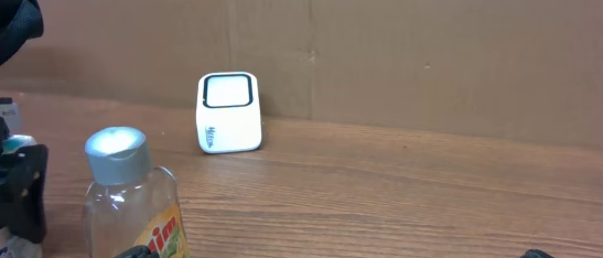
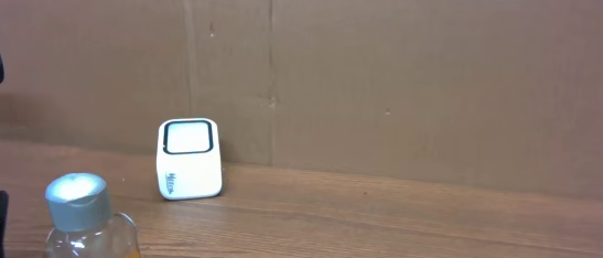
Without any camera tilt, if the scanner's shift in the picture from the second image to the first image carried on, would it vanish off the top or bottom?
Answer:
Top
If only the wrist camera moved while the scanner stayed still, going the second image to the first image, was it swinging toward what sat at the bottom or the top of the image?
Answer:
The bottom
